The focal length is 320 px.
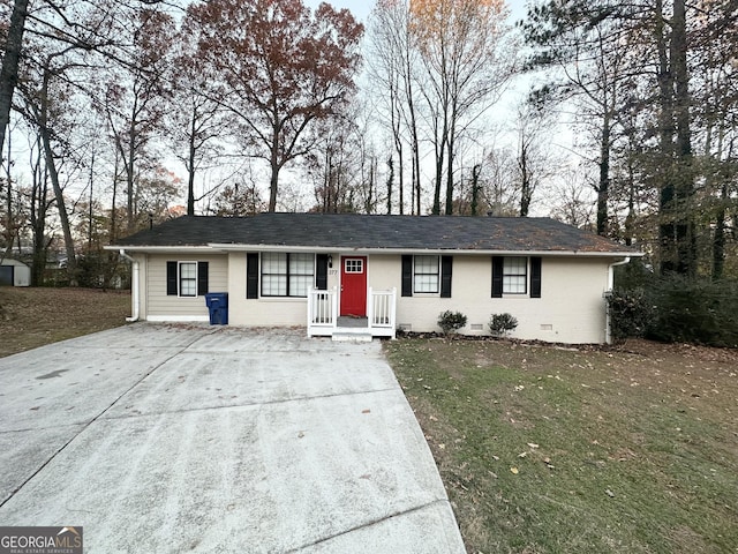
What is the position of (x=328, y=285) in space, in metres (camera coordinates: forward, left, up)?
(8.80, 1.13, -0.24)

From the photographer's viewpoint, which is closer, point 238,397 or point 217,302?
point 238,397

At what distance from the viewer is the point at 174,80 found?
8.30 m

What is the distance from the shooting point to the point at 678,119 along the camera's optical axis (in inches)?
304

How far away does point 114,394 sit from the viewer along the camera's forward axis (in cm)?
405

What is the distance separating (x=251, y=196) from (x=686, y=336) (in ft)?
72.0

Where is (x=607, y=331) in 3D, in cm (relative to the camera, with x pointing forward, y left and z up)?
(875, -651, -150)

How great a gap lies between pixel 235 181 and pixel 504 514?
74.0 ft

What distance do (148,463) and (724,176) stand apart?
39.7 ft

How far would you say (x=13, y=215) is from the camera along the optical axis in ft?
59.3

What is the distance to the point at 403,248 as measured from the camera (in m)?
8.33

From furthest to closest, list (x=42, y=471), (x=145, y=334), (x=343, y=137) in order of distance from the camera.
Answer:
(x=343, y=137) > (x=145, y=334) > (x=42, y=471)

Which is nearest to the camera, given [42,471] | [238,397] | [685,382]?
[42,471]

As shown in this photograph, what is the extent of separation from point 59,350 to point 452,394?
7200mm

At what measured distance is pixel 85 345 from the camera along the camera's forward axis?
254 inches

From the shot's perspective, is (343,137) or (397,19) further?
(343,137)

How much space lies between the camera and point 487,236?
9.34 m

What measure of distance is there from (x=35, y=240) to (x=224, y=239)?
712 inches

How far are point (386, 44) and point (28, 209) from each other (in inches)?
888

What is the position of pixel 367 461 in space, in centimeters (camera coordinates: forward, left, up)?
(275, 1, -158)

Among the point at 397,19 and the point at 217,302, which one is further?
the point at 397,19

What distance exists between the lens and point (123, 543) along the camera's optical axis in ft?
6.20

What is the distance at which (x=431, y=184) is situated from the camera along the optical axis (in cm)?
1952
